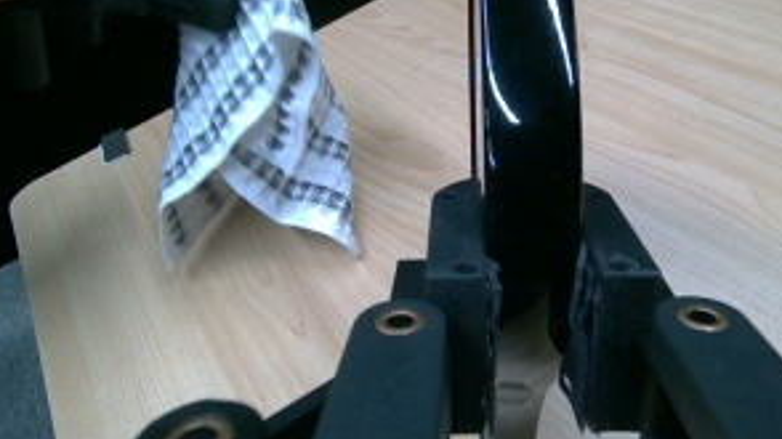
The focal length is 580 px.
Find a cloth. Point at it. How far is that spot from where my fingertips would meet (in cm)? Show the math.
Where the fingertips would meet: pixel (515, 219), depth ≈ 11.2 cm
Cloth: pixel (256, 150), depth ≈ 32.0 cm
Forward = object depth - fingertip depth = 32.0 - 11.2 = 20.8 cm
Right of the fingertips ≈ -12.7 cm
Down from the fingertips ≈ -2.6 cm
Straight-line distance = √(forward² + right² + down²) = √(20.8² + (-12.7)² + (-2.6)²) = 24.5 cm
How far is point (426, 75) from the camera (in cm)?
46.9
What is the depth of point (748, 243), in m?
0.29
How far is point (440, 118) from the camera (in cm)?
42.2
